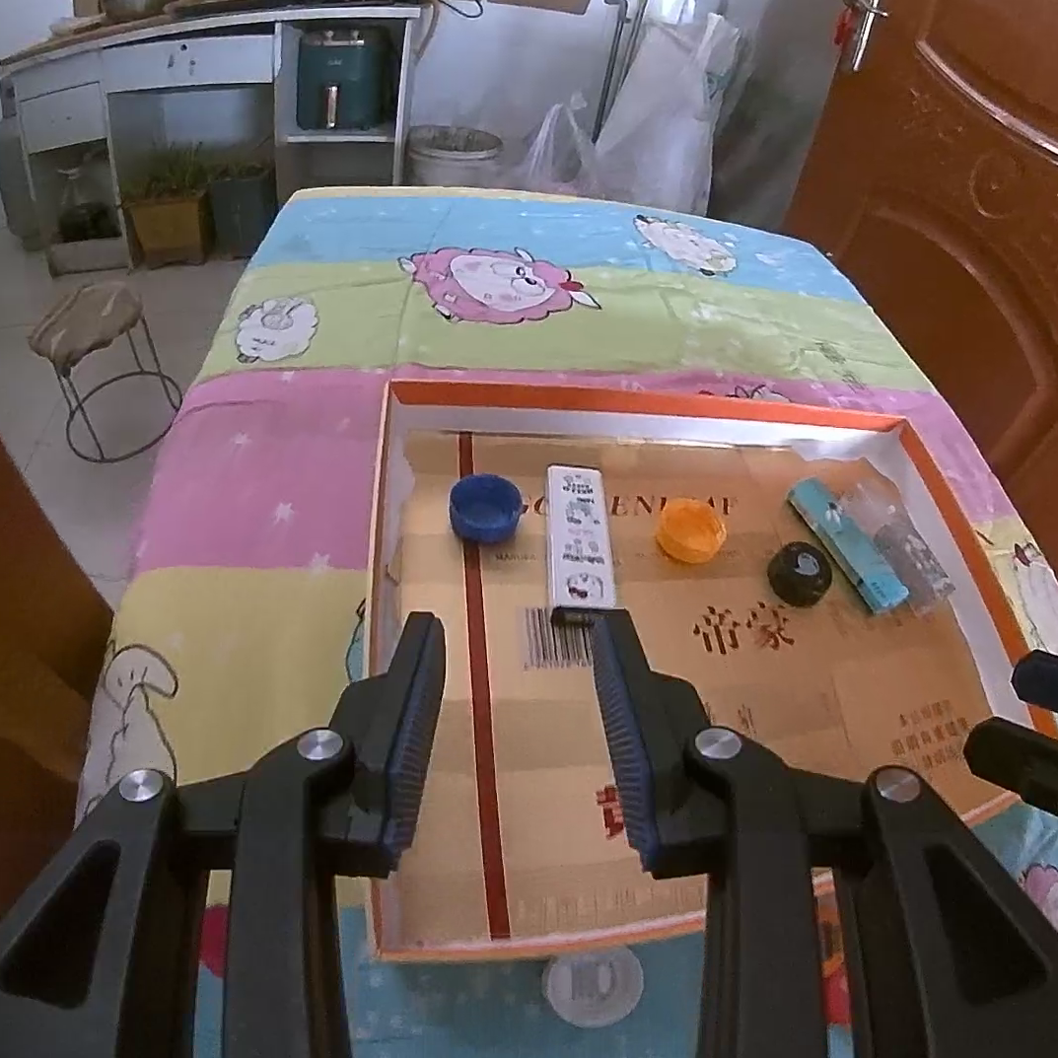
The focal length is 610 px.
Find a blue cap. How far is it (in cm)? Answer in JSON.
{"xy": [482, 506], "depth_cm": 25.1}
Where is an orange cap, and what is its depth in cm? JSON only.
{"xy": [690, 532], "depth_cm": 25.8}
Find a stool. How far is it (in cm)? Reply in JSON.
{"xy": [88, 318], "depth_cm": 90.2}
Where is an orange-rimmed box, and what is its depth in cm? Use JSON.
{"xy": [521, 862], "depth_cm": 16.8}
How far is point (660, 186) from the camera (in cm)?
127.9
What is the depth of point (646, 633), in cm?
23.1
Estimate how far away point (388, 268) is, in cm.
39.9
